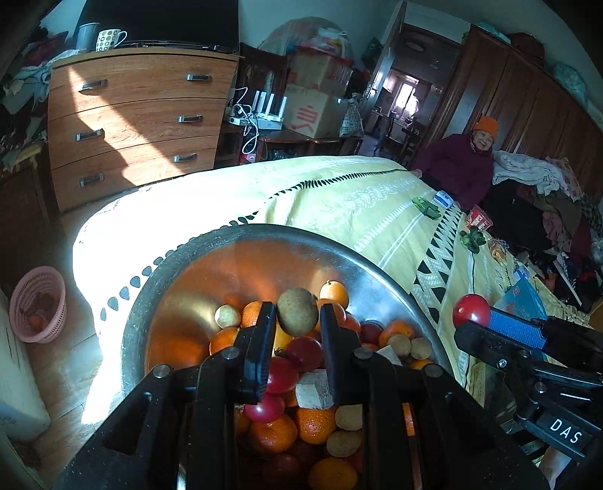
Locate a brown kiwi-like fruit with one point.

<297, 311>

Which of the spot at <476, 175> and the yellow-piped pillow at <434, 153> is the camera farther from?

Not visible.

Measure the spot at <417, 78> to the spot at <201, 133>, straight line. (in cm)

About 450 centimeters.

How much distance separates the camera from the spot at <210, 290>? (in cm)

About 17 centimeters.

